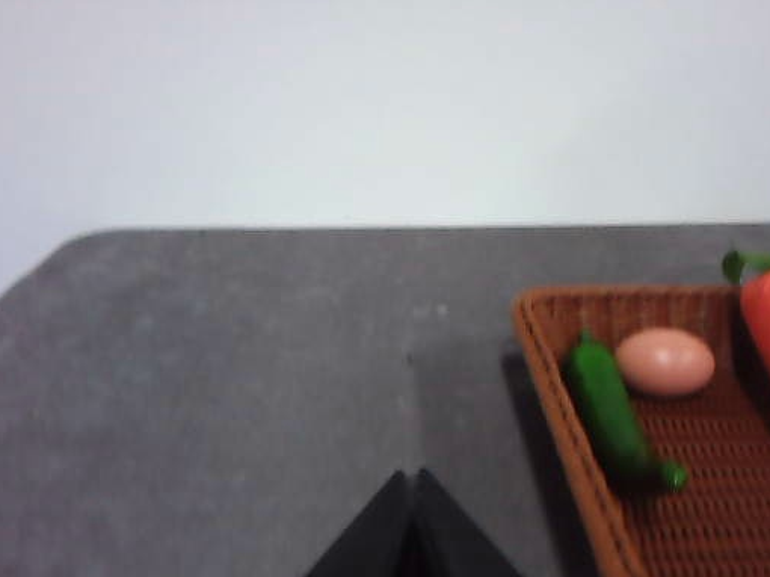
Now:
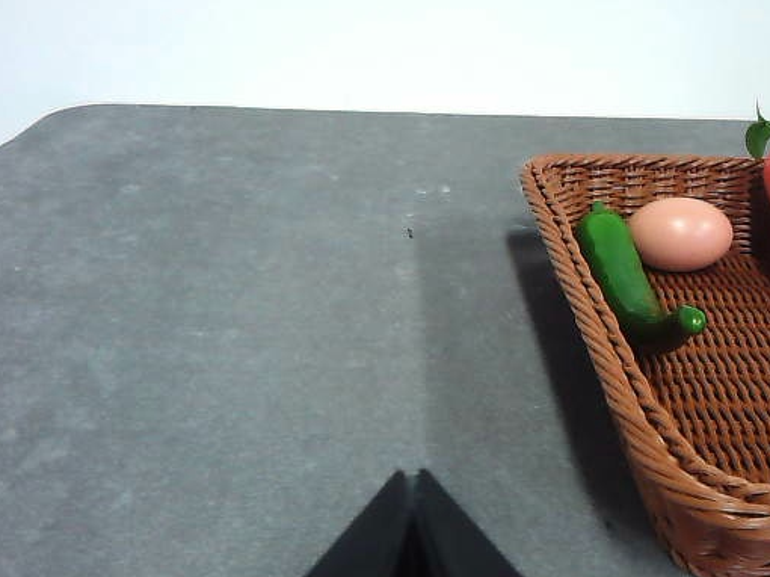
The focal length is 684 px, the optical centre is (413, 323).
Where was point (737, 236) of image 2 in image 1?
[719, 359]
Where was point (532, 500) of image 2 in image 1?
out of view
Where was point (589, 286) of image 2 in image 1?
[577, 437]
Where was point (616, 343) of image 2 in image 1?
[603, 505]
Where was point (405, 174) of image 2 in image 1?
[404, 295]
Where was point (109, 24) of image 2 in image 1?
[124, 159]
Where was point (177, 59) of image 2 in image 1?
[188, 188]
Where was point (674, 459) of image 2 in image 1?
out of view
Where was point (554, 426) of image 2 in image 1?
[552, 570]
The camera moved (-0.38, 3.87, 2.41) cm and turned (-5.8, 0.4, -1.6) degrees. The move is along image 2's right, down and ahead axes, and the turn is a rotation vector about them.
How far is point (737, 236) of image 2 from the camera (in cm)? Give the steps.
In image 1: (719, 359)
Lens distortion: small
Without the rotation = (719, 359) rotated by (5.8, -0.4, 1.6) degrees = (713, 298)
Shift in y = 298 - 236 = 62 px
Pixels from centre = 298 - 323 = -25 px
Depth = (focal length × move down - pixels from centre × move ahead) / shift = (684 × 3.87 - (-25) × 2.41) / 62 = (2647.08 - (-60.25)) / 62 = 2707.33 / 62 = 43.7 cm
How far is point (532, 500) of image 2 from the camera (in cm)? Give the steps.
In image 1: out of view, so can't triangulate
Depth ≈ 27.6 cm
